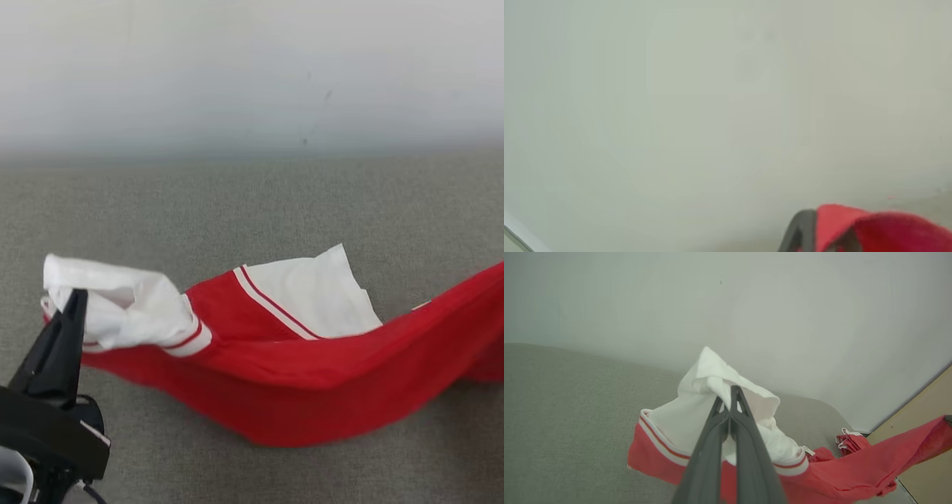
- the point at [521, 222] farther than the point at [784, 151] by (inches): 18.1
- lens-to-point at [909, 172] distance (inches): 23.8
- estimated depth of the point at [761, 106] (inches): 26.4
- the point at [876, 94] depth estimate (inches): 22.4
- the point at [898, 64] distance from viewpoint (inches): 21.0
